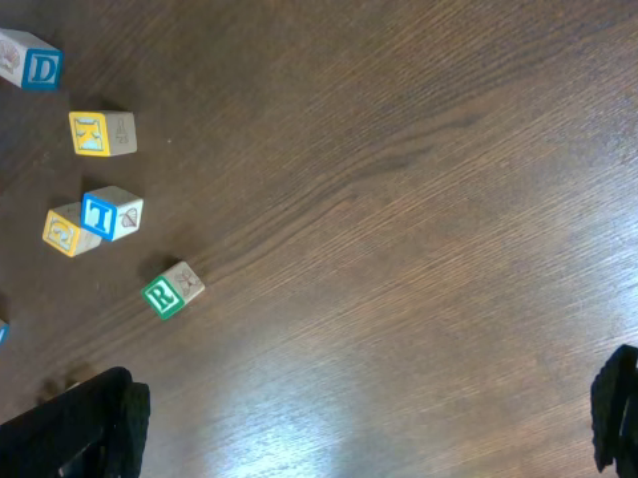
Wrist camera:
the spot at (241, 234) observed depth ... 34.6 centimeters
distance between the spot at (606, 146) and the spot at (161, 260) ... 34.3 centimeters
the spot at (161, 260) vs the spot at (20, 446) nearer ... the spot at (20, 446)
the spot at (176, 51) z-depth ... 31.4 centimeters
the spot at (606, 146) distance to camera ... 25.2 centimeters
camera-to-spot at (608, 120) distance ... 24.8 centimeters
point-to-point distance the spot at (608, 120)–the spot at (241, 234) ... 26.4 centimeters
